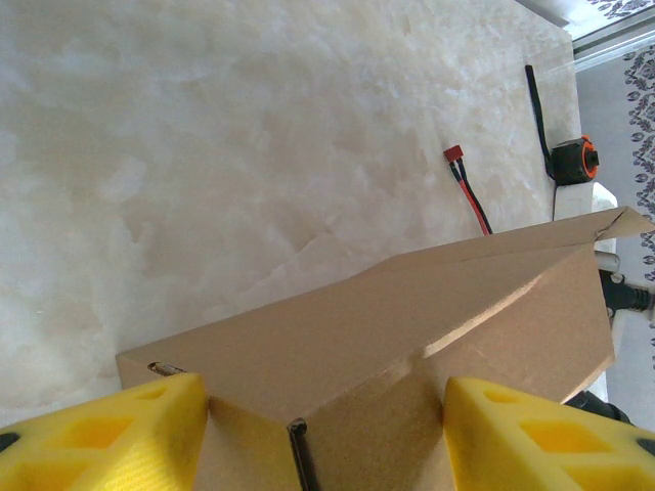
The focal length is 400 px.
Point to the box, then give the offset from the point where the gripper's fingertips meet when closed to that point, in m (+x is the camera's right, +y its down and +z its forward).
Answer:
(409, 338), offset (0.022, -0.012, 0.007)

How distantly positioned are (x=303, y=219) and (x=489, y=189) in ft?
0.756

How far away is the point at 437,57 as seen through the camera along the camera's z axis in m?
0.357

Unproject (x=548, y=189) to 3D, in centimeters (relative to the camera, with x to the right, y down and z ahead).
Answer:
(27.2, -7.1, 47.9)

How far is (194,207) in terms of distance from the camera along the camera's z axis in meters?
0.214

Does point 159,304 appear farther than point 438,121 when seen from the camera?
No

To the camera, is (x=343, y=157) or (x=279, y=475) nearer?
(x=279, y=475)

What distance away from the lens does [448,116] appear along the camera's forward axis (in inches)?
14.24

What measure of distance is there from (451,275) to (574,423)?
98 mm

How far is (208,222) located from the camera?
218 mm

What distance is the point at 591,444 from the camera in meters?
0.065

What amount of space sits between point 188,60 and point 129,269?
116 mm

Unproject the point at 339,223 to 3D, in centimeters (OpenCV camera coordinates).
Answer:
(1.3, -1.7, 27.5)

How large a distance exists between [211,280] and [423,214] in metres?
0.188

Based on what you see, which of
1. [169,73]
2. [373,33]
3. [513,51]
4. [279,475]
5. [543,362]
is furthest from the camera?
[513,51]

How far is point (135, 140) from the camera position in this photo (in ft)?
0.647

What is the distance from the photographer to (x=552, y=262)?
0.473 feet

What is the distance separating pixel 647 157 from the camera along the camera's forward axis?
0.569m
